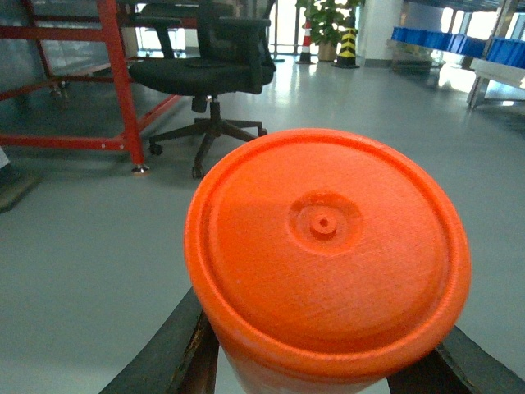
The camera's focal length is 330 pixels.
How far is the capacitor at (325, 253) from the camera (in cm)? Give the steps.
Real size ≈ 5.0 cm
Edge pixels: (267, 135), (387, 376)
Size in pixels = √((387 - 267)² + (376 - 135)²) = 269 px
Depth = focal length · real size / size in pixels = 330 · 5.0 / 269 = 6.1 cm
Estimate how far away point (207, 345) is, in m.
0.073
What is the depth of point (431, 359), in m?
0.068
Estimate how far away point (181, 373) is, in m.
0.061
